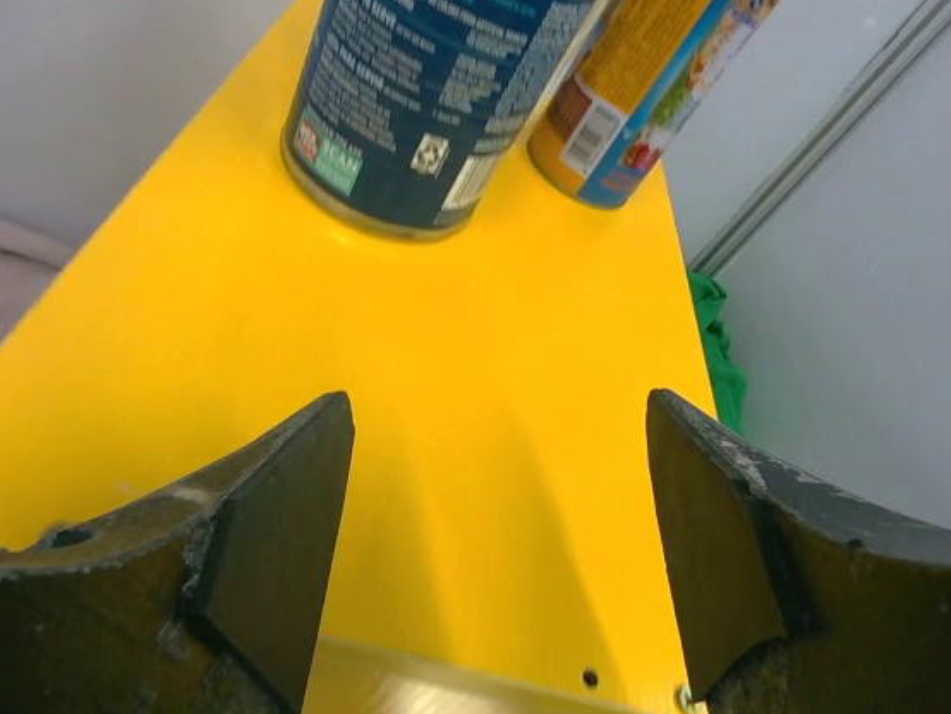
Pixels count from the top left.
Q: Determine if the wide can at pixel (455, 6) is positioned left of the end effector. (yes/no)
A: Yes.
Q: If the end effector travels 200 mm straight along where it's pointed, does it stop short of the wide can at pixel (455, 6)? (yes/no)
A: No.
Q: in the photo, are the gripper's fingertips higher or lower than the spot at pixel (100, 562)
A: Higher.
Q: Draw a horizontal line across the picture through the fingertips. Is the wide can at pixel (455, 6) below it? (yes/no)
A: No.
